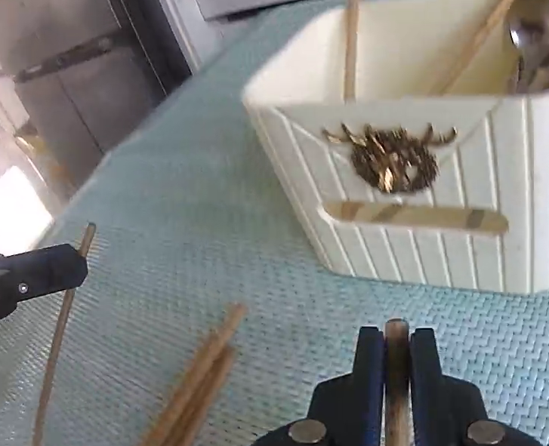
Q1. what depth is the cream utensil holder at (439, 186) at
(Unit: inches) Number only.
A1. 7.6

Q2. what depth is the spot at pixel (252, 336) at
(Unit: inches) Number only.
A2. 11.2

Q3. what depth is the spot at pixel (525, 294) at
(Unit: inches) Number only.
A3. 8.6

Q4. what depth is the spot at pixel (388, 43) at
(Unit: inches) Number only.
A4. 10.8

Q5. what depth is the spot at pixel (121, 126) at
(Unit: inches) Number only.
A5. 48.6

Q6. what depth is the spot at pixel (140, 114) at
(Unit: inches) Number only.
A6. 44.9

